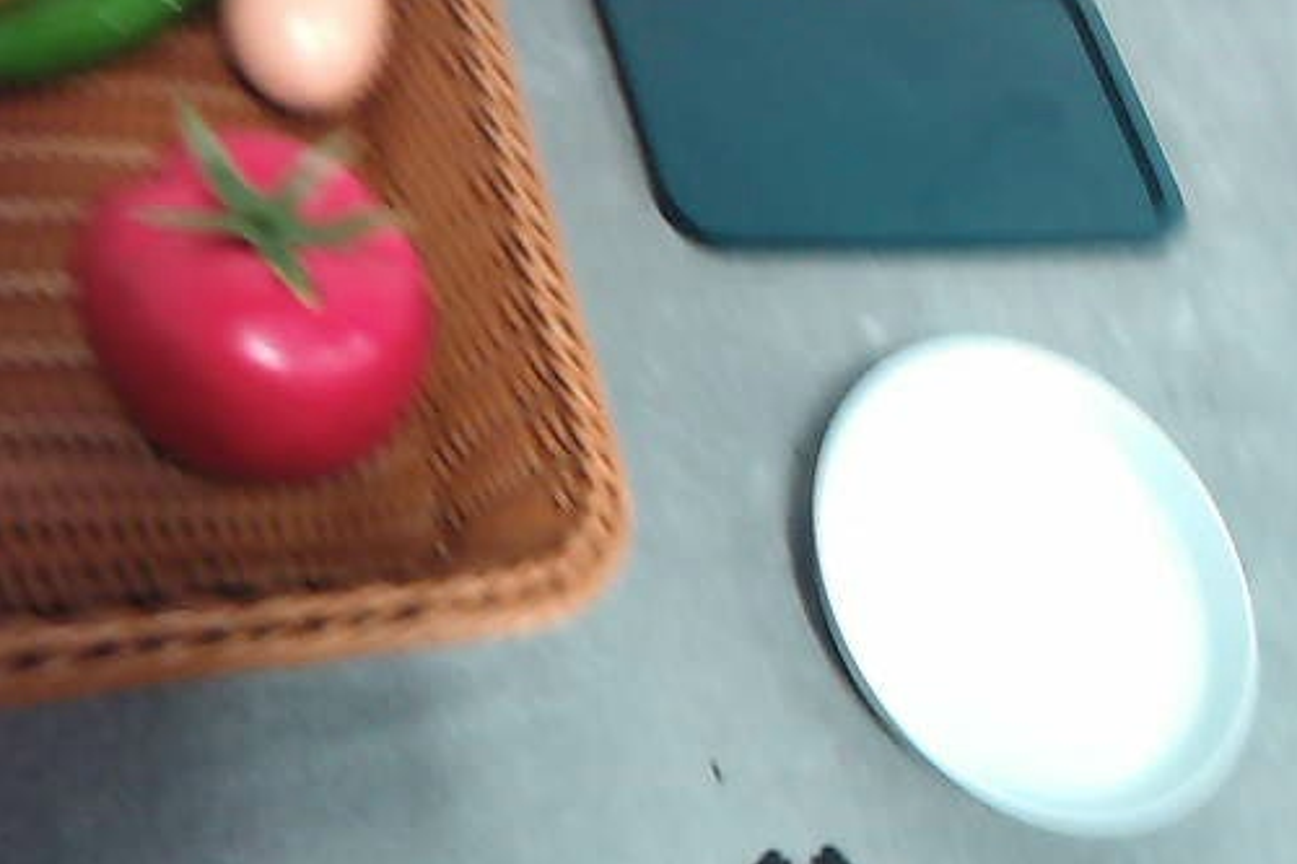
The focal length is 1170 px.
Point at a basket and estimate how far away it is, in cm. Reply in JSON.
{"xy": [512, 496], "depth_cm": 31.7}
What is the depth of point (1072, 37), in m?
0.576
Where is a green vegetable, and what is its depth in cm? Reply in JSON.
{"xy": [58, 16], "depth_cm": 31.6}
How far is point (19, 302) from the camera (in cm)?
31.0
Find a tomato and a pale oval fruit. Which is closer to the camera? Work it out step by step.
Tomato: pixel (252, 299), depth ≈ 25.9 cm
Pale oval fruit: pixel (304, 29), depth ≈ 33.7 cm
Comparison: 25.9 < 33.7
Closer: tomato
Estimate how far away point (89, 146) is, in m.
0.332
